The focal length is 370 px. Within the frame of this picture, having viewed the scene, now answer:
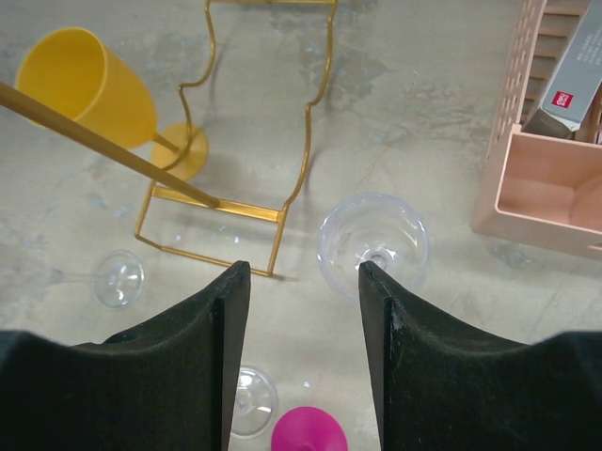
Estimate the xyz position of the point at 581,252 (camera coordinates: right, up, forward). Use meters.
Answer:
(0.233, -0.018, 0.310)

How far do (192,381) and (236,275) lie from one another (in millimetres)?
53

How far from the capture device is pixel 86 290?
43.3 cm

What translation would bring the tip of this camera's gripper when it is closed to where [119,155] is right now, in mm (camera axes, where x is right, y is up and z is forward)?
(-120, 65, 88)

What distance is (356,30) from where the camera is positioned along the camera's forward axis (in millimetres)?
415

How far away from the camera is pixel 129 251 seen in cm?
42.9

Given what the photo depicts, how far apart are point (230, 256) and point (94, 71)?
8.31 inches

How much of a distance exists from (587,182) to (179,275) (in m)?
0.40

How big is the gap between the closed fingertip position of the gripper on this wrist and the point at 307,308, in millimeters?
231

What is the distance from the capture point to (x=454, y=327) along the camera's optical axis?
0.270ft

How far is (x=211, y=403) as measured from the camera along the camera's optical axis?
0.09 metres

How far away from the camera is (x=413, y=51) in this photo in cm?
39.6

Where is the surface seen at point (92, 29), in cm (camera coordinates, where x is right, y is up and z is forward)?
(-29.6, 27.7, 50.3)

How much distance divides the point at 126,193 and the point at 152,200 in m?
0.04

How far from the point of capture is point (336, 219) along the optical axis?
381mm

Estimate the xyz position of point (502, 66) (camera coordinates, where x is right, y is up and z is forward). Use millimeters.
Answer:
(199, 168, 372)

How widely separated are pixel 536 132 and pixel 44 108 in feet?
1.18

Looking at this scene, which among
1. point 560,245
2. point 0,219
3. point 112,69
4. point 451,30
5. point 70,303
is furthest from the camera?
point 0,219

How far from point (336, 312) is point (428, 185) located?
15.6 cm

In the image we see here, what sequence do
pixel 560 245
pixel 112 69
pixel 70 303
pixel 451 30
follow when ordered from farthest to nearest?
pixel 70 303, pixel 451 30, pixel 560 245, pixel 112 69

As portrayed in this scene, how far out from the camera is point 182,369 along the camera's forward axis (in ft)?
0.23

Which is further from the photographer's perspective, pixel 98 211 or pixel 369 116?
pixel 98 211

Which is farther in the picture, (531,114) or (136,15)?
(136,15)

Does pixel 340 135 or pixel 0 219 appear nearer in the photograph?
pixel 340 135

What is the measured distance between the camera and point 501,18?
1.250 ft

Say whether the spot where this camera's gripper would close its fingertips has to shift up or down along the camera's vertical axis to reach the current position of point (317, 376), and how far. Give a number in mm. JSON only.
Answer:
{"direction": "down", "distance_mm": 126}

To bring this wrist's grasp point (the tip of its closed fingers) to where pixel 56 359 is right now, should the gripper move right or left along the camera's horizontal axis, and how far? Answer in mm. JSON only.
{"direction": "left", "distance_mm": 26}
